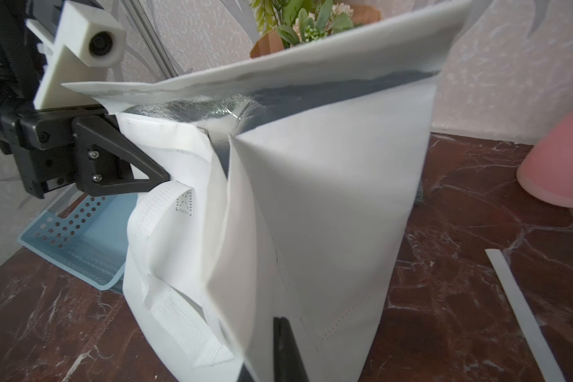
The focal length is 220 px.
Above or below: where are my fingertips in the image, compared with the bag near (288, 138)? below
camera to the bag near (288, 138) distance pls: 92 millimetres
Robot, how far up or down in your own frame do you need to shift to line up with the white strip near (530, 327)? down 119 millimetres
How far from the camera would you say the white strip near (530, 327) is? 224 millimetres
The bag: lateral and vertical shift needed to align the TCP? right 6 millimetres, up 68 millimetres
